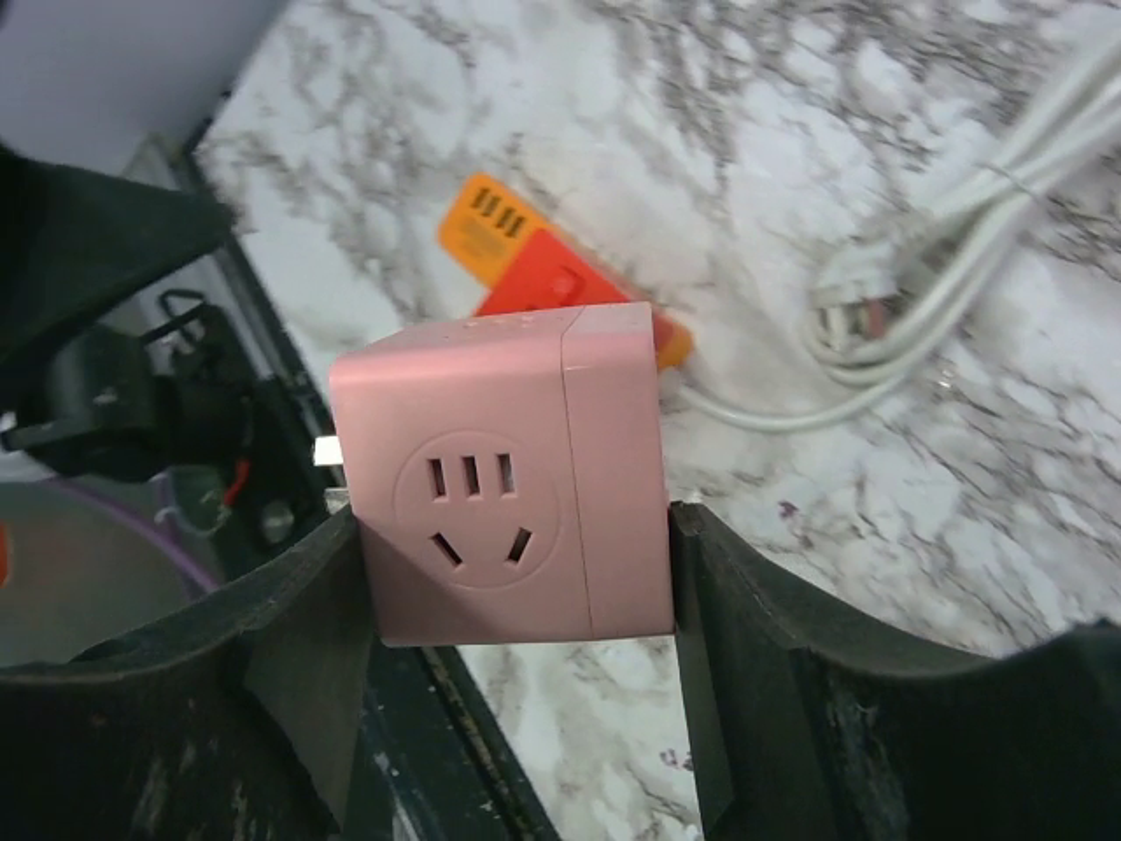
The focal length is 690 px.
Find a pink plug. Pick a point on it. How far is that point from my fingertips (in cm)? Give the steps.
Where the fingertips would meet: pixel (538, 515), depth: about 14.9 cm
Pink plug: pixel (500, 437), depth: about 11.8 cm
Ahead = object depth - fingertip depth = 11.8 - 14.9 = -3.1 cm
Right of the fingertips: about -0.5 cm
Down from the fingertips: about -1.7 cm
Straight-line distance = sqrt(ahead^2 + right^2 + down^2) = sqrt((-3.1)^2 + (-0.5)^2 + (-1.7)^2) = 3.6 cm
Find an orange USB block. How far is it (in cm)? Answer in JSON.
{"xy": [493, 232], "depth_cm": 38.0}
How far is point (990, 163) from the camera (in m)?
0.27
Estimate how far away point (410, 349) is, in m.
0.12
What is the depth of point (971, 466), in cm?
29.1
